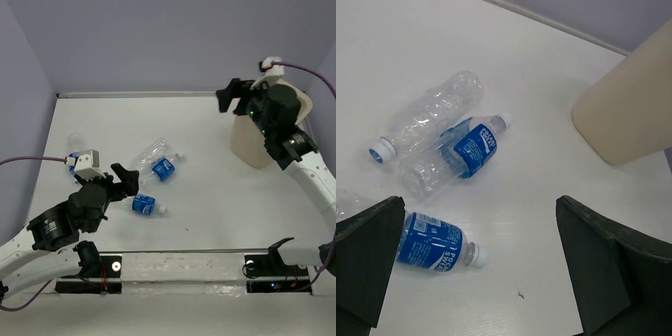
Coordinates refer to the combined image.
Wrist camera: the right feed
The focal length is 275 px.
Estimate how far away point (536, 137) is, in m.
0.55
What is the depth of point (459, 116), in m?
0.44
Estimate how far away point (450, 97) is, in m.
0.42
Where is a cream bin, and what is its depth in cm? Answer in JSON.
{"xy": [647, 105], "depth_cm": 47.8}
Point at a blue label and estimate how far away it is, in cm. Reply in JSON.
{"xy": [430, 241], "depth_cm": 32.3}
